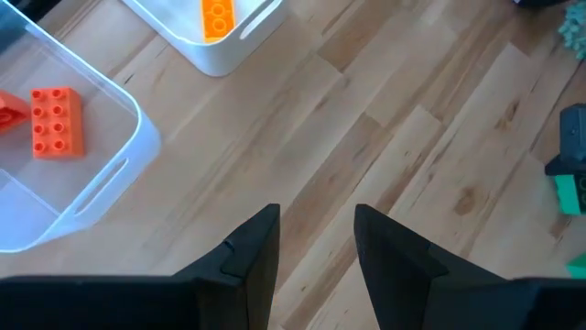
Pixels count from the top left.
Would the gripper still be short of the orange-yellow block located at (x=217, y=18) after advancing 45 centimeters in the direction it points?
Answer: no
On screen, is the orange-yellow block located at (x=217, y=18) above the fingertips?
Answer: yes
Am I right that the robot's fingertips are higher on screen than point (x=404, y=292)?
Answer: yes
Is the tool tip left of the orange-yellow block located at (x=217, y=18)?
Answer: no
